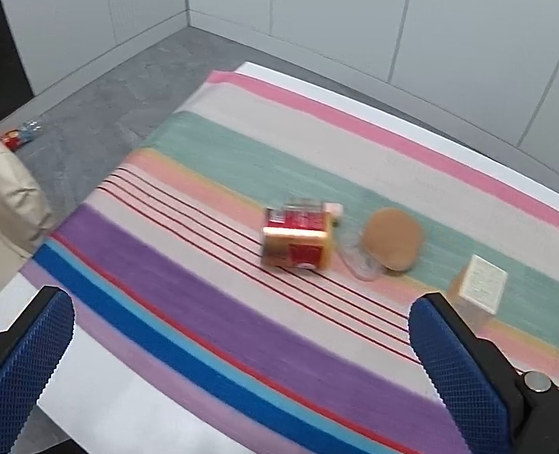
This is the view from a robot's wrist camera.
### Find the distance between the small tan box at (480,288) and the camera.
Options: 658 millimetres | 331 millimetres | 166 millimetres
331 millimetres

### is the striped cloth at (172,321) nearer to camera compared to the surface at (157,71)
Options: No | Yes
Yes

### Which has the larger depth value, the surface at (396,72) or the surface at (276,223)?
Options: the surface at (396,72) | the surface at (276,223)
the surface at (396,72)

### How far away from the viewer does the surface at (525,164) sit?
Options: 500 millimetres | 1078 millimetres | 107 millimetres | 232 millimetres
1078 millimetres

### What's the front-to-back distance from the cork lid at (391,239) to the surface at (444,142), relative to the camera?
Options: 382 millimetres | 129 millimetres | 266 millimetres | 185 millimetres
129 millimetres

